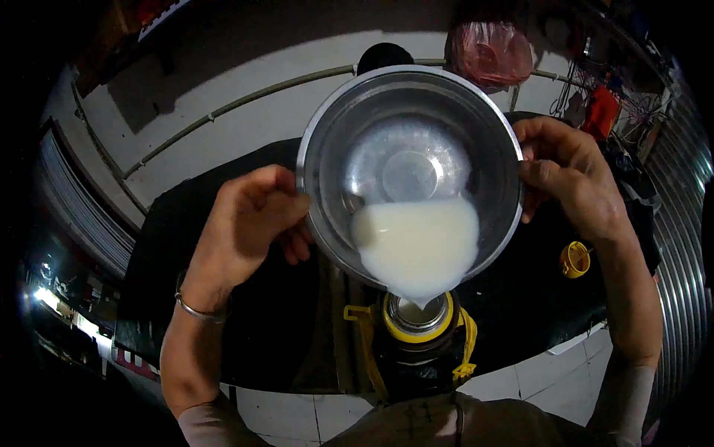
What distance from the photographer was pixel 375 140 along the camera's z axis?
0.698 feet

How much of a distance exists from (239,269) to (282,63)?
0.732 meters

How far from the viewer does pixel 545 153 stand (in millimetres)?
139

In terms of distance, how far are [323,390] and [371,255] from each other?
27.2cm

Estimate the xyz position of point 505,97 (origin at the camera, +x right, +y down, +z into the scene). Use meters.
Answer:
(0.548, -0.565, 0.698)

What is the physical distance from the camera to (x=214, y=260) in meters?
0.126

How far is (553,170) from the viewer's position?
12.0 cm

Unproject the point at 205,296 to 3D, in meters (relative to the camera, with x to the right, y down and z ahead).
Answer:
(-0.126, 0.046, 0.135)

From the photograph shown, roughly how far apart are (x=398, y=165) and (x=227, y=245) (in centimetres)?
16.8

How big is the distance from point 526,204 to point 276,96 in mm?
787

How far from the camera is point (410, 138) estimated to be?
210 mm

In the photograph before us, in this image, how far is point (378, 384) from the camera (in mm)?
283

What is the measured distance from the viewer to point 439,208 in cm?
21.5

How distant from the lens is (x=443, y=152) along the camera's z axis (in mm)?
212

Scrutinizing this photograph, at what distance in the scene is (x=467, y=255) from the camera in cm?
18.7

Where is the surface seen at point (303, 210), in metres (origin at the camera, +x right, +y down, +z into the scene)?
(-0.050, -0.018, 0.163)
